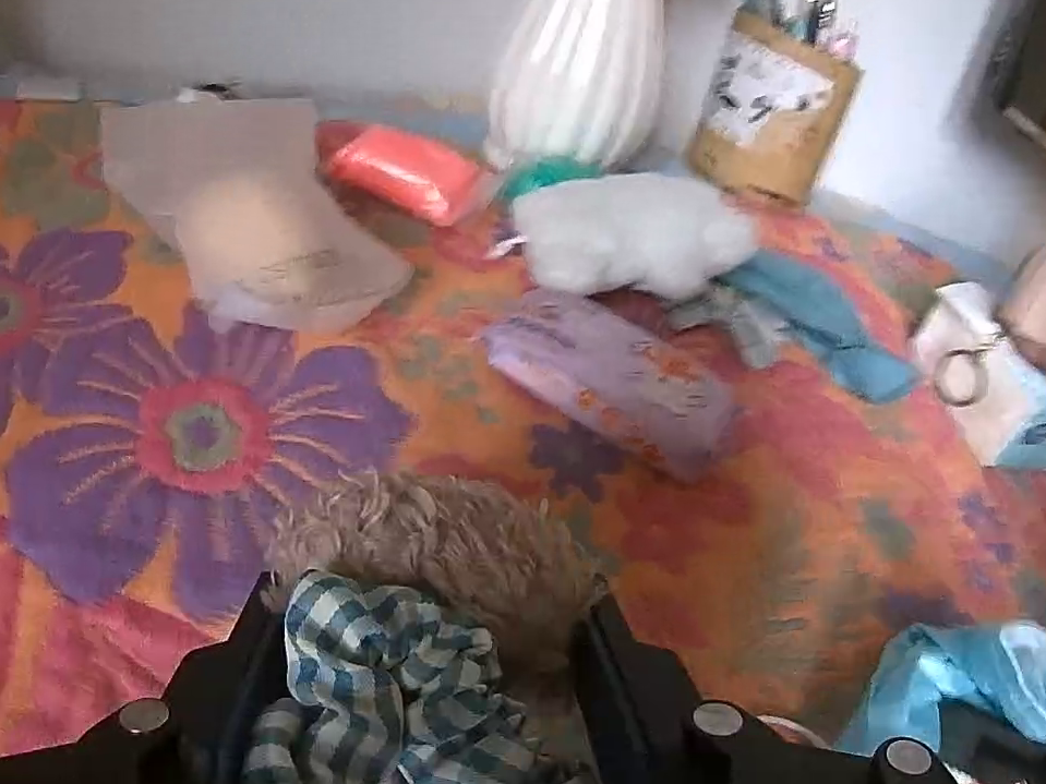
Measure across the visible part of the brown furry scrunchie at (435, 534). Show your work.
Actual size ~ 4.8 cm
Opposite edges: (314, 492), (579, 623)
Size in the image = sqrt((579 - 314)**2 + (623 - 492)**2) = 296 px
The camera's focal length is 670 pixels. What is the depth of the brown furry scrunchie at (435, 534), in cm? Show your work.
Depth = focal length * actual size / size in the image = 670 * 4.8 / 296 = 10.9 cm
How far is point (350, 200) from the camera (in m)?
0.28
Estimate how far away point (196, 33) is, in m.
0.35
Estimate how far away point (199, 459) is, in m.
0.17
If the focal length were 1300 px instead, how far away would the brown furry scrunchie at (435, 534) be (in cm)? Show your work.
Depth = focal length * actual size / size in the image = 1300 * 4.8 / 296 = 21.1 cm
